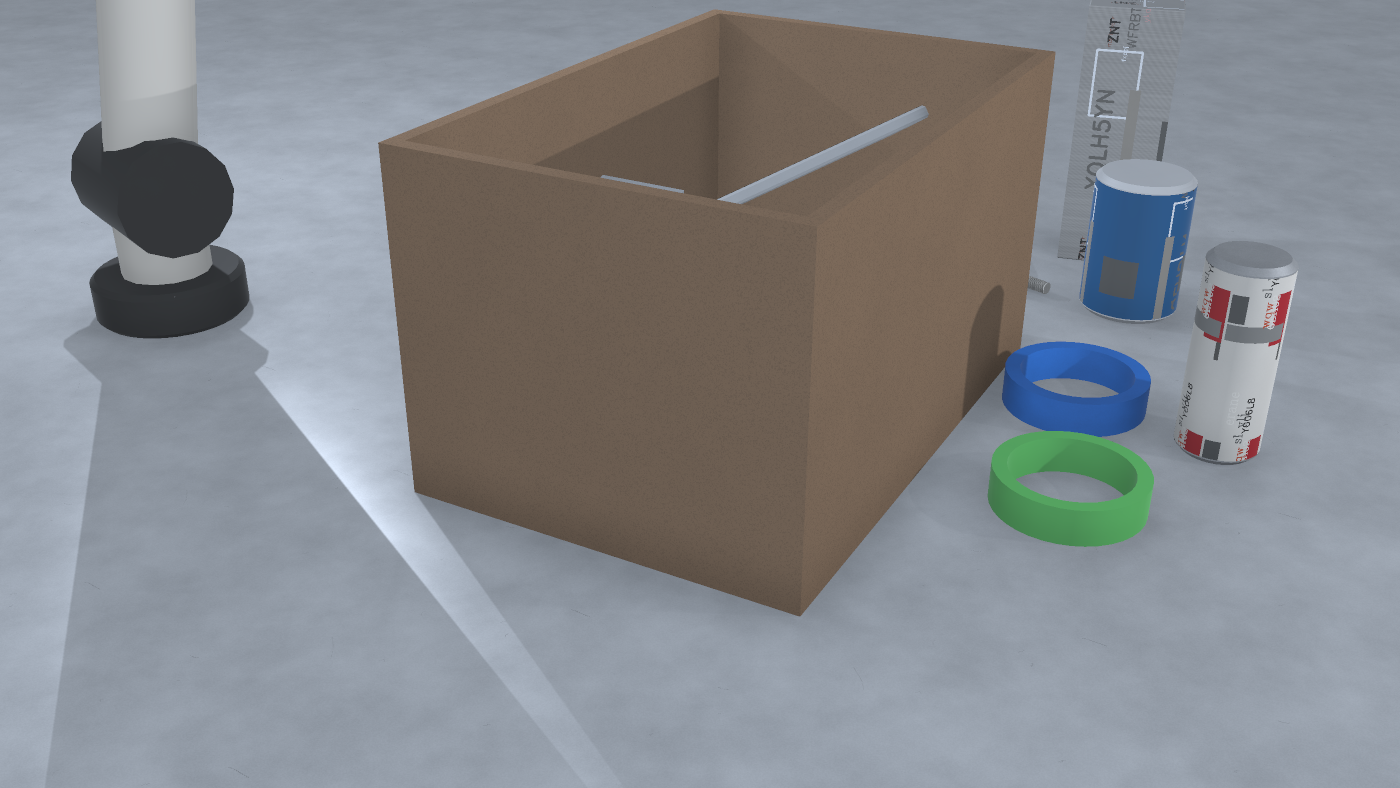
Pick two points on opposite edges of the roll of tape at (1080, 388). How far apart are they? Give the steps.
Real span ≈ 9.3 cm
Edge pixels: (1004, 379), (1148, 396)
Apparent span = sqrt((1148 - 1004)^2 + (396 - 379)^2) = 145 px
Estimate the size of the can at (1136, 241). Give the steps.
Real span ≈ 12.5 cm
Edge pixels: (1123, 322), (1150, 160)
Apparent span = sqrt((1150 - 1123)^2 + (322 - 160)^2) = 164 px
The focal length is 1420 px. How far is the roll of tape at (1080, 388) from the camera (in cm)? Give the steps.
Distance = focal length * real span / apparent span = 1420 * 9.3 / 145 = 91.1 cm
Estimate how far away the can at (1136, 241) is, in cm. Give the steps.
Distance = focal length * real span / apparent span = 1420 * 12.5 / 164 = 108.2 cm
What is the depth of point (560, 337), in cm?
75.6
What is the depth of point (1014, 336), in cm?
102.4
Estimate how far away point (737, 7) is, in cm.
207.8
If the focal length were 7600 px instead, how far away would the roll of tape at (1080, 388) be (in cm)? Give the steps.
Distance = focal length * real span / apparent span = 7600 * 9.3 / 145 = 487.4 cm
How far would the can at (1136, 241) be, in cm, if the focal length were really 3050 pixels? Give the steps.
Distance = focal length * real span / apparent span = 3050 * 12.5 / 164 = 232.5 cm
